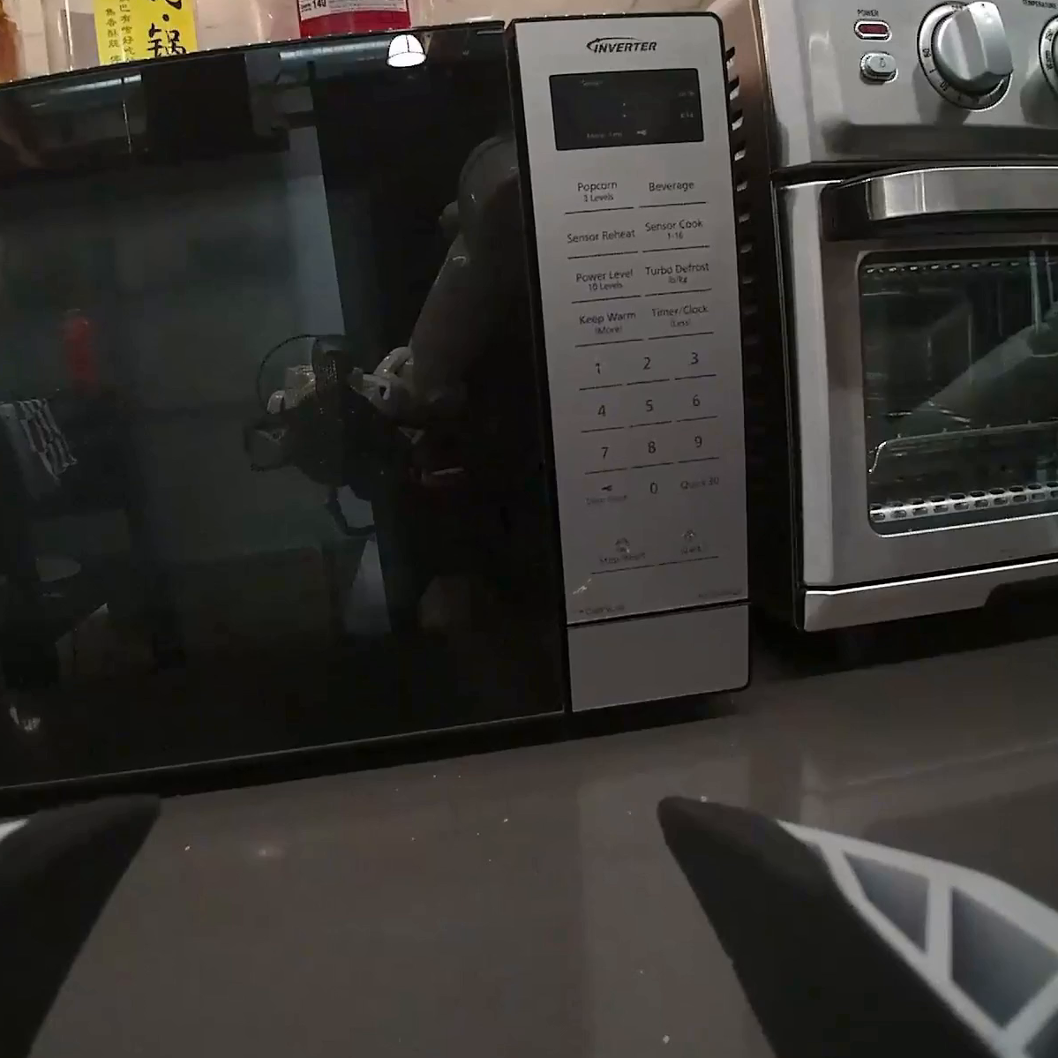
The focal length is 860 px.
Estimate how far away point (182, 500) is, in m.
0.35
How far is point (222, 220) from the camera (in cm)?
32.0
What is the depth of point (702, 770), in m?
0.35
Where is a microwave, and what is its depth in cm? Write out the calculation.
Pixel: (282, 399)
Edge pixels: (126, 65), (224, 762)
Size in the image = sqrt((224 - 126)^2 + (762 - 65)^2) = 704 px
Real size: about 28.6 cm
Distance = focal length * real size / size in the image = 860 * 28.6 / 704 = 34.9 cm
